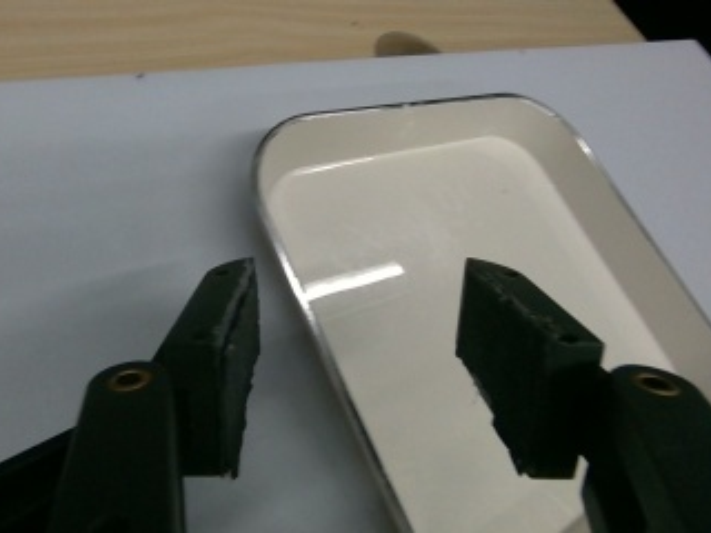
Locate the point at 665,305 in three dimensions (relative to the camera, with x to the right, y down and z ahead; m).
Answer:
(0.127, 0.016, 0.209)

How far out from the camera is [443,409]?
0.495ft

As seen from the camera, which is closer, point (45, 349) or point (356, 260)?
point (45, 349)

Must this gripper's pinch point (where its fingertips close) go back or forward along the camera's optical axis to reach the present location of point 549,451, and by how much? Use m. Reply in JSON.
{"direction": "back", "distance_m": 0.040}

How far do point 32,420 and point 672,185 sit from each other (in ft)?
0.99

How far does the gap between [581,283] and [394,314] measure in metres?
0.09

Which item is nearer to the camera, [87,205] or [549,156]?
[87,205]

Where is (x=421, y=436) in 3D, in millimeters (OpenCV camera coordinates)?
(19, 50, 144)

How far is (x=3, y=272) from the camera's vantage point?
0.12 m

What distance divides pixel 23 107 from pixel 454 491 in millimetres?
170

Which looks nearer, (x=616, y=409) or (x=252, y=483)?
(x=616, y=409)

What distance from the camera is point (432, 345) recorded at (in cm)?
15.9

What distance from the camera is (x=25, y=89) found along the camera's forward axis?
139 mm

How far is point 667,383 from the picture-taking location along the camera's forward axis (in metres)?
0.07

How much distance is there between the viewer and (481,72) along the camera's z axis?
241 millimetres

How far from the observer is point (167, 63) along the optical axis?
0.19 m

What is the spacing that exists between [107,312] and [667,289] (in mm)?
210

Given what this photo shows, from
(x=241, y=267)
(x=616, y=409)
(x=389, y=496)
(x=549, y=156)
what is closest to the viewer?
(x=616, y=409)

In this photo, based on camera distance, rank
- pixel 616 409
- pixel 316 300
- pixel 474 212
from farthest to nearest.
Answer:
pixel 474 212, pixel 316 300, pixel 616 409

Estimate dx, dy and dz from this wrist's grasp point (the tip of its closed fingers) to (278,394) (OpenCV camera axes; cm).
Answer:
(-2.2, 2.8, 1.7)

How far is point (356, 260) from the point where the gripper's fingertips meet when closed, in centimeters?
4.8

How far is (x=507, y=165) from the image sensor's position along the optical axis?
217mm

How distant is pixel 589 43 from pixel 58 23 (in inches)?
13.28

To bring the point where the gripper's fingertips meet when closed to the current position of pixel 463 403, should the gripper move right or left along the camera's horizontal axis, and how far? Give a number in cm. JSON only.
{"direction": "right", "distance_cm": 3.3}

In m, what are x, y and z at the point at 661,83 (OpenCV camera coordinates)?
(0.191, -0.115, 0.318)

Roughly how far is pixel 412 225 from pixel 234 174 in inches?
2.60

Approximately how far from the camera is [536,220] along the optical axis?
209 mm
